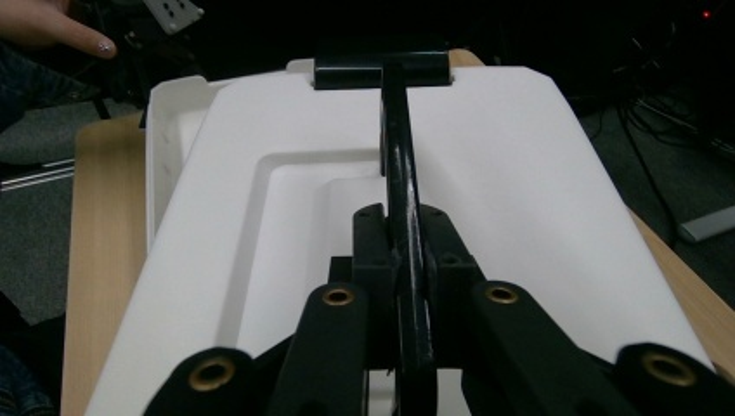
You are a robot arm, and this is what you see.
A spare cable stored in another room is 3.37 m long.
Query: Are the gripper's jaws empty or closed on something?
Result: They are closed on a slim black bar.
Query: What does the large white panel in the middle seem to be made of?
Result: Moulded plastic
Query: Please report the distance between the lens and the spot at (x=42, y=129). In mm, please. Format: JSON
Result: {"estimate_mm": 1320}
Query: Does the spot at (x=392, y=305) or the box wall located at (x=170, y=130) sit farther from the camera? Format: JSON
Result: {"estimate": "box wall located at (x=170, y=130)"}
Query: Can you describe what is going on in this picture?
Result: A black gripper reaches in from the bottom of the view and holds a black T-shaped piece over a large white panel with a recessed shape in it. The panel sits on a light wood-coloured surface above a dark carpeted floor. Part of someone's hand shows at the top left, and cables lie on the floor at the right.
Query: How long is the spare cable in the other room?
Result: The spare cable is 3.37 m long.
